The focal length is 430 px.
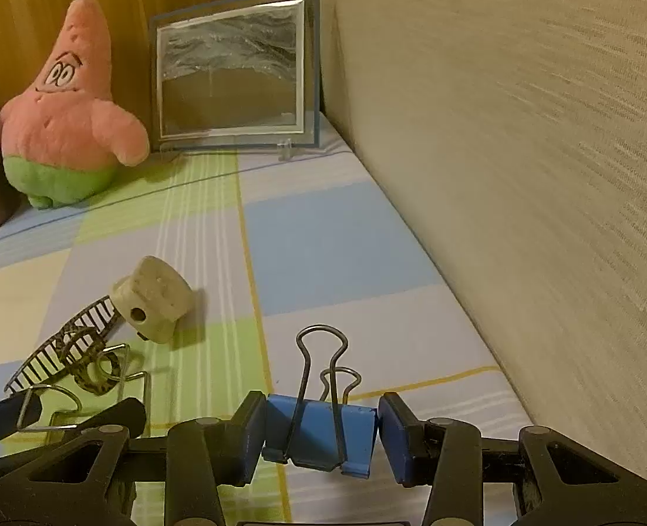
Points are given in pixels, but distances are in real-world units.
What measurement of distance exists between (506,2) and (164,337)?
0.246m

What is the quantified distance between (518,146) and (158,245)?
28.3 cm

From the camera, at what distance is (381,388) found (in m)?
0.212

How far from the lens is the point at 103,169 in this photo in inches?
16.88

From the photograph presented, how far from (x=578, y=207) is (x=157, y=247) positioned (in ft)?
1.005

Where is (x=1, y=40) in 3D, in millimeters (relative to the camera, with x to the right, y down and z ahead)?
(-407, -295, 396)

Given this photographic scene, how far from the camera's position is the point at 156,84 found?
1.532 ft

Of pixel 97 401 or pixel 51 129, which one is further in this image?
pixel 51 129

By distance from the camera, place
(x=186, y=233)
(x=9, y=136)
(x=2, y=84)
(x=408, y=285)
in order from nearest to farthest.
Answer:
(x=408, y=285)
(x=186, y=233)
(x=9, y=136)
(x=2, y=84)

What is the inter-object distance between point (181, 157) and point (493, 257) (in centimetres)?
39.0

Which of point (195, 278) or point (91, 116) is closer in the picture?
point (195, 278)

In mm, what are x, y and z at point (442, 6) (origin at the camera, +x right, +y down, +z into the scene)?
(61, -133, 193)

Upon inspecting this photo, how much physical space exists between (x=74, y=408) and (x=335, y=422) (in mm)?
181

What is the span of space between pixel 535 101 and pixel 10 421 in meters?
0.283

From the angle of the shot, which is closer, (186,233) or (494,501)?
(494,501)

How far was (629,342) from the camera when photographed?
4.65 inches

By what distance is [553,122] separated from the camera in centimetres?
13.9

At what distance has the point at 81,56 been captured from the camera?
39.5 cm

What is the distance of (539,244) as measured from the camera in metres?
0.168

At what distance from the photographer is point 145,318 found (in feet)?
0.787

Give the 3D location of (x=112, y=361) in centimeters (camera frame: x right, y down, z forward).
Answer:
(-12.6, 5.7, 23.7)

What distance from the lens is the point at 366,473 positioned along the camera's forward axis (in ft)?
0.391

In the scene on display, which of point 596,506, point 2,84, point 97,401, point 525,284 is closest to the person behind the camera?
point 596,506
